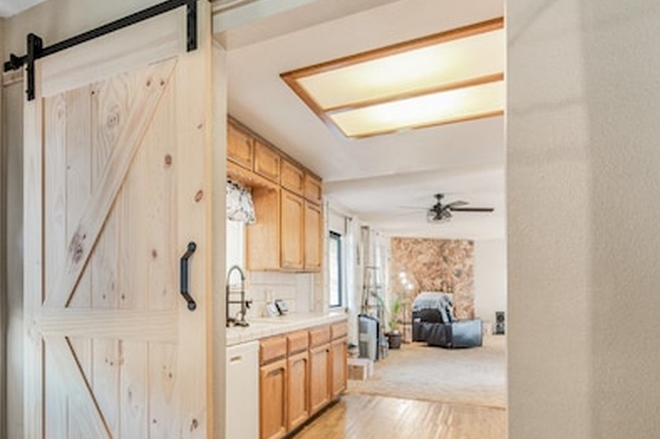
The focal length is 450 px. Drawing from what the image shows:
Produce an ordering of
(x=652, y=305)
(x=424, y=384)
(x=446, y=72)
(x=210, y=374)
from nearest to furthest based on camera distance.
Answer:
(x=652, y=305) → (x=210, y=374) → (x=446, y=72) → (x=424, y=384)

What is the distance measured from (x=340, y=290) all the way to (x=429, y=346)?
3.06 meters

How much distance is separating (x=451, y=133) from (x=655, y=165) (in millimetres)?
2658

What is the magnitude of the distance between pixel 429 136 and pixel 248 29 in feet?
7.97

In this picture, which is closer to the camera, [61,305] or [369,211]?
[61,305]

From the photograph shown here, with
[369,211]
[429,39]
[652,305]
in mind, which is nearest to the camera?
[652,305]

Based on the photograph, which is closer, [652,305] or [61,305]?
[652,305]

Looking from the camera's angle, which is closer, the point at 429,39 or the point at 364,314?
the point at 429,39

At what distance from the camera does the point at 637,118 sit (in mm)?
1203

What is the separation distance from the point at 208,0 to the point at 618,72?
122 centimetres

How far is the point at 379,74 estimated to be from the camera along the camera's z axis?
2768 millimetres

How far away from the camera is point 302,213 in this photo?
455 cm

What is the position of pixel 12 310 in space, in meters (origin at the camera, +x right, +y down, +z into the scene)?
(-1.46, 0.42, 1.84)

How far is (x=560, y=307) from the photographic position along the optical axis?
119 cm

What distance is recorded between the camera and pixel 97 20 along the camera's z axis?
1.80 m

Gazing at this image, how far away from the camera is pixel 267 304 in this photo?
14.6ft

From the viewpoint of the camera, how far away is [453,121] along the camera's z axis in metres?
3.53

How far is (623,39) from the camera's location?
123 cm

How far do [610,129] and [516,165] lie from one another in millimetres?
199

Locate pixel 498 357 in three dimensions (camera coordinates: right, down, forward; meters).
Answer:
(2.57, 2.21, 7.49)

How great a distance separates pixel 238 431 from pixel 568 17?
2465 millimetres

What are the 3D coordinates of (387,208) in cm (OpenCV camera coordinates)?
(80, -12, 710)

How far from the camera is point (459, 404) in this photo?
458 centimetres
